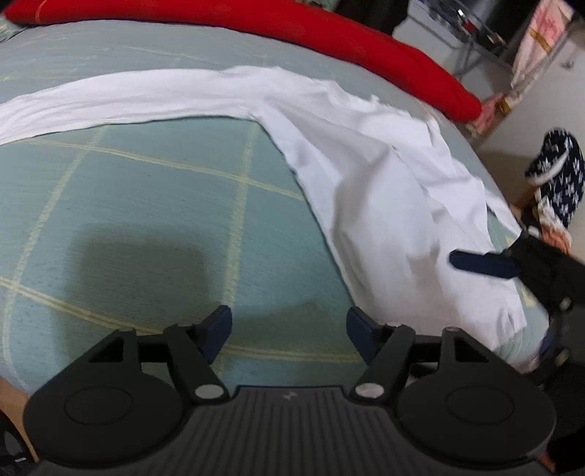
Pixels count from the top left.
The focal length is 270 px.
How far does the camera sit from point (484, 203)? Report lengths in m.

0.386m.

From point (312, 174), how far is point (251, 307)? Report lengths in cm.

14.4cm.

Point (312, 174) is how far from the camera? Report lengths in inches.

10.1in.

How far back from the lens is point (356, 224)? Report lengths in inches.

8.8in.

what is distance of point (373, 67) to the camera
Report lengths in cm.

66.5cm.

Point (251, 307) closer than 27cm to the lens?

Yes.

